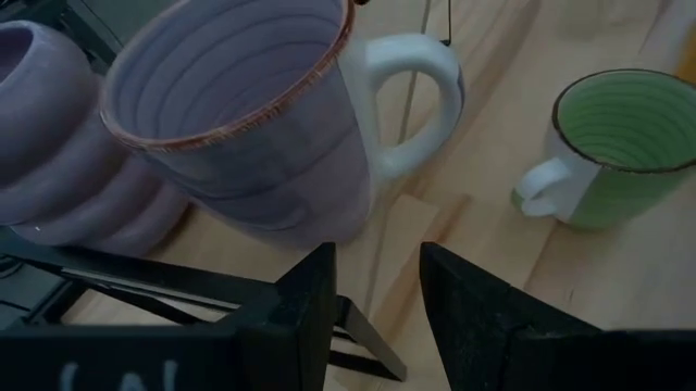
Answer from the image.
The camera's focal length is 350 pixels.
gripper to the ribbed pale purple ceramic mug located at (245, 79) move?? left right up down fwd back
I need it in metres. Format: JSON Positive means right and up and forward.
Answer:
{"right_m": -0.056, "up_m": 0.052, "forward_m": 0.063}
gripper to the green mug located at (622, 131) move?? left right up down fwd back
I need it in metres. Format: JSON Positive means right and up and forward.
Answer:
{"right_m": 0.190, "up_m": 0.014, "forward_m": 0.163}
sideways move needed to align with the white handle located at (549, 173) (metres)? Format: JSON Count right as positive.
Answer:
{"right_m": 0.121}
gripper pushed 0.05 m where it points... still short of the white handle located at (549, 173)? Format: JSON
Answer:
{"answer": true}
